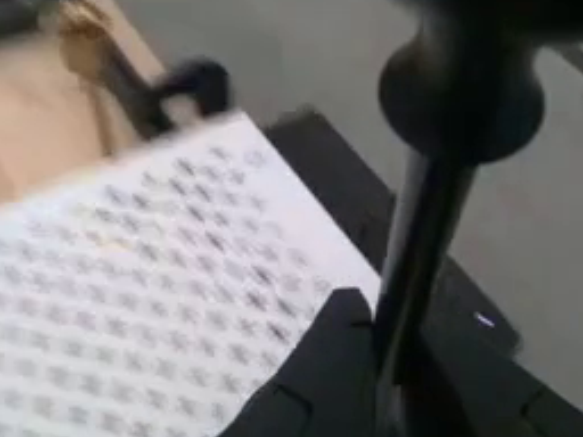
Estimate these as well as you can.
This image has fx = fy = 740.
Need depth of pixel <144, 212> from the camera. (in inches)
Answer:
about 11.8in
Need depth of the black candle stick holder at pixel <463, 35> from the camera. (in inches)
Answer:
about 2.4in
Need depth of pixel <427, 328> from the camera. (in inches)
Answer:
about 3.5in
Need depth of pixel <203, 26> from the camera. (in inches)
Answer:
about 79.6in
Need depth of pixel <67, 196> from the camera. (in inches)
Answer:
about 11.9in
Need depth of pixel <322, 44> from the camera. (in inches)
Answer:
about 78.2in
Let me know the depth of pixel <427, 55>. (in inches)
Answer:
about 2.6in
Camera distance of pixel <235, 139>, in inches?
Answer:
about 12.8in
